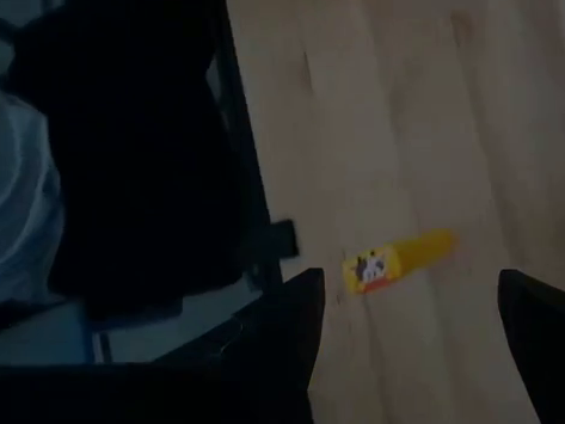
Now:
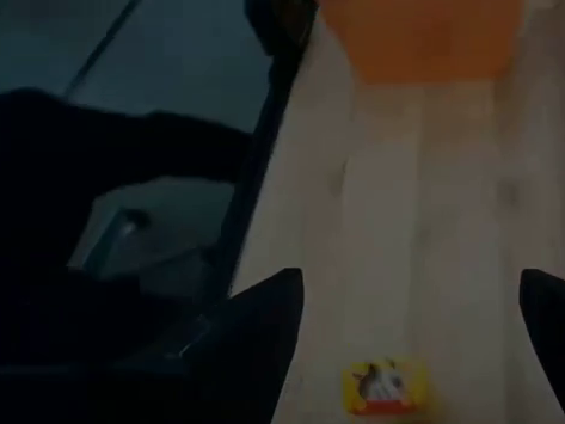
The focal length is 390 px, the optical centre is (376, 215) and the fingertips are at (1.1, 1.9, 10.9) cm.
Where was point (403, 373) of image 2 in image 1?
[382, 257]
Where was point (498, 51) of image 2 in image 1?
out of view
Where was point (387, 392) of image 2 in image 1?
[375, 273]
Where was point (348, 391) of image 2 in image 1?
[350, 279]
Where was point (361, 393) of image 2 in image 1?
[359, 278]
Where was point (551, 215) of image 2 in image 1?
[509, 33]
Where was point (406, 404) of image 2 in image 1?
[390, 277]
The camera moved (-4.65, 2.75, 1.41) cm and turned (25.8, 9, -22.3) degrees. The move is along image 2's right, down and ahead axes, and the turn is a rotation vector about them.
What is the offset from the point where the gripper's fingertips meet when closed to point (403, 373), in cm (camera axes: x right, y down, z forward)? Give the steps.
Match in image 1: (382, 257)
Lens distortion: small
Corrected for the turn = (382, 257) rotated by (-25.8, -9, 22.3) degrees = (258, 441)
Parallax in x = 258 - 403 = -145 px
Pixels from centre = 258 - 376 = -118 px
Depth = (focal length × move right - pixels from centre × move ahead) / parallax = (390 × (-4.65) - (-118) × 1.41) / (-145) = (-1813.5 - (-166.38)) / (-145) = -1647.12 / (-145) = 11.4 cm
Right of the camera = (x - centre x) × depth / focal length = (403 - 376) × 11.4 / 390 = 0.8 cm
Down from the camera = (y - centre y) × depth / focal length = (373 - 215) × 11.4 / 390 = 4.6 cm
From the fingertips = (right, down, depth) - fingertips = (0.8, 4.6, 11.4) - (1.1, 1.9, 10.9) = (-0.3, 2.7, 0.5) cm
Would closing now pinch that exact spot? no
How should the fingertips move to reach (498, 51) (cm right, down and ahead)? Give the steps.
Match in image 1: out of view, so can't triangulate
Estimated depth ≈ 24.8 cm
Right of the camera = (x - centre x) × depth / focal length = (498 - 376) × 24.8 / 390 = 7.8 cm
Down from the camera = (y - centre y) × depth / focal length = (51 - 215) × 24.8 / 390 = -10.4 cm
From the fingertips = (right, down, depth) - fingertips = (7.8, -10.4, 24.8) - (1.1, 1.9, 10.9) = (6.7, -12.3, 13.9) cm
Would closing now pinch that exact spot? no
